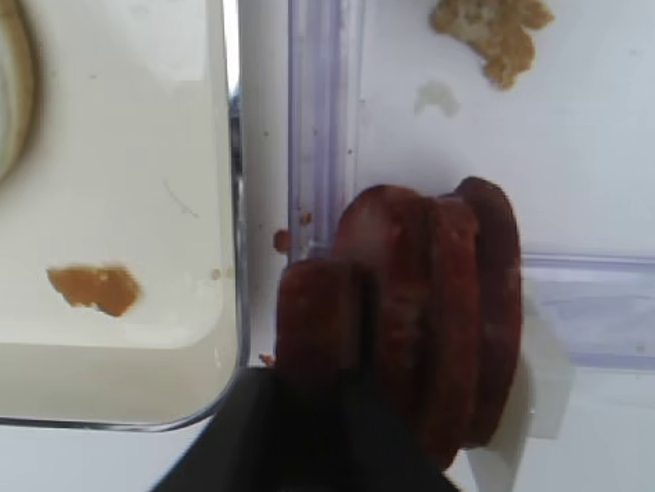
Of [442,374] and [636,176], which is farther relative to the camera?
[636,176]

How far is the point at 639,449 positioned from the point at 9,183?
0.648 feet

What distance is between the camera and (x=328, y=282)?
11.2cm

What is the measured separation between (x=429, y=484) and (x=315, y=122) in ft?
0.36

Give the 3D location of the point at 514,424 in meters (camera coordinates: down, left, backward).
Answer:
(0.036, -0.038, -0.140)

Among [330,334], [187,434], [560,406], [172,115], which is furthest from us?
[187,434]

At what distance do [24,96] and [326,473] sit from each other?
113 mm

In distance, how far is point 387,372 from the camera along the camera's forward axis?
128 mm

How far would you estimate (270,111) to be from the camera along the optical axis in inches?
6.73

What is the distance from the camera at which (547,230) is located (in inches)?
7.11

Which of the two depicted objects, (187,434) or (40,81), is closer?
(40,81)

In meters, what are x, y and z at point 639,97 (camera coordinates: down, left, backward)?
(-0.036, -0.074, -0.165)

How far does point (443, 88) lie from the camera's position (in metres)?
0.17

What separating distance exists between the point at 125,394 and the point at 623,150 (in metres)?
0.15

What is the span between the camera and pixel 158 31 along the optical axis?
162 mm

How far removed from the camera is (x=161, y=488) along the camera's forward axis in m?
0.08

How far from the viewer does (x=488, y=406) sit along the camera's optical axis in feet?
0.43

